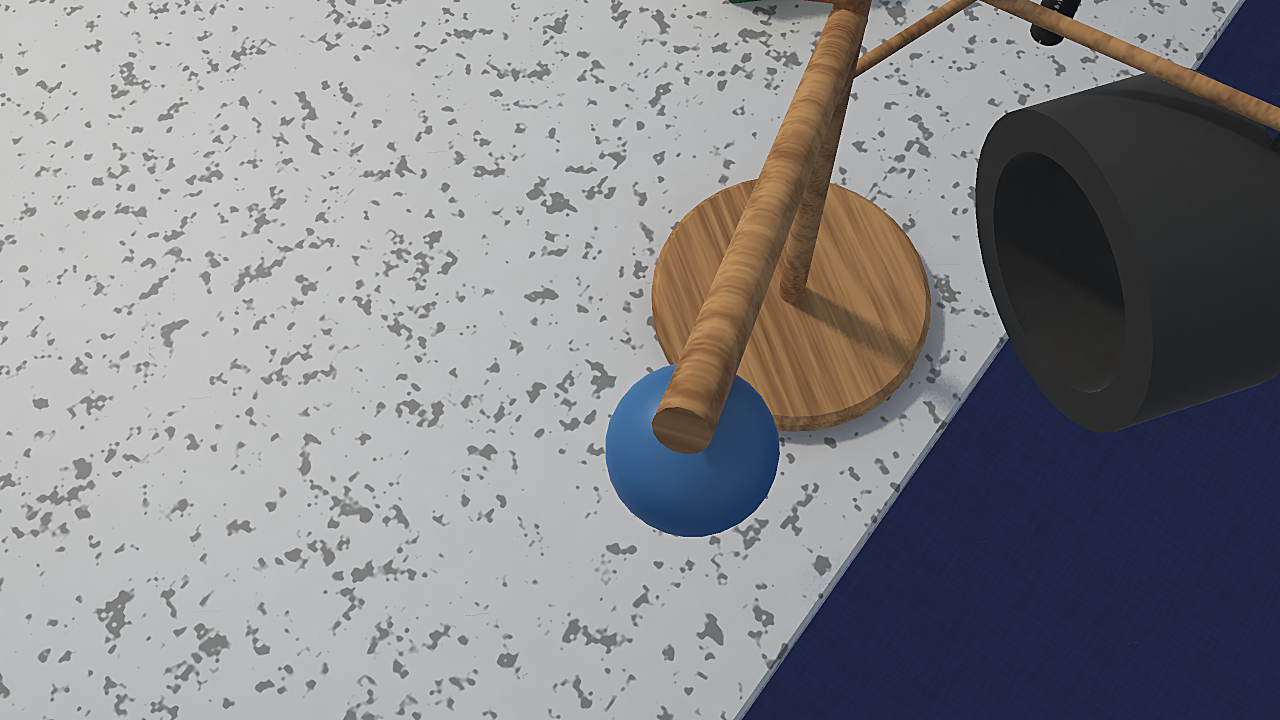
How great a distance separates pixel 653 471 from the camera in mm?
266

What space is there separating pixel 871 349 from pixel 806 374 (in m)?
0.03

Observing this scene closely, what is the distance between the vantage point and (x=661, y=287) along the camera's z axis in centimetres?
58.4

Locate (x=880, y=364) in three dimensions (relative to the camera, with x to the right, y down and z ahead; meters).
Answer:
(0.110, 0.002, 0.566)

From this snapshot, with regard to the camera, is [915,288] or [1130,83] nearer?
[1130,83]

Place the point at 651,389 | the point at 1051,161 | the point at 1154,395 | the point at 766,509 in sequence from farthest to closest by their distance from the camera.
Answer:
the point at 766,509, the point at 1051,161, the point at 1154,395, the point at 651,389

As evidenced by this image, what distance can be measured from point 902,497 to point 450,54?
0.71 m

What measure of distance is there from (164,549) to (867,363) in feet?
1.07

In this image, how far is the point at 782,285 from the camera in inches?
22.43

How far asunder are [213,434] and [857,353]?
299 mm

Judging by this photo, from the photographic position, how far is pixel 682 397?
9.71 inches

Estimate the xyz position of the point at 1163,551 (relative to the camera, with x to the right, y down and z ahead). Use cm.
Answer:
(49.6, 18.1, 117.2)

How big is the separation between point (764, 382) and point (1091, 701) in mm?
721

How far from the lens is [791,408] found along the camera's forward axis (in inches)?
21.96

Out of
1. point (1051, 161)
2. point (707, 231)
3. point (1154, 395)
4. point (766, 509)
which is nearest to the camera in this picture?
point (1154, 395)

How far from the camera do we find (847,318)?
1.888 ft

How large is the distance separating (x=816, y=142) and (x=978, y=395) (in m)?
0.96

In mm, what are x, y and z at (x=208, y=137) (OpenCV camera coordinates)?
(-223, -115, 639)

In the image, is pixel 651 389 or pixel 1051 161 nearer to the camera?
pixel 651 389

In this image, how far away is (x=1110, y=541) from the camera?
117.7 cm

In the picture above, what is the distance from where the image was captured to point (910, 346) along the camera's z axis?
0.57 m

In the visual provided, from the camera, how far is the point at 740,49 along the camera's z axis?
2.151ft

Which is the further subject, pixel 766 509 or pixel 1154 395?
pixel 766 509
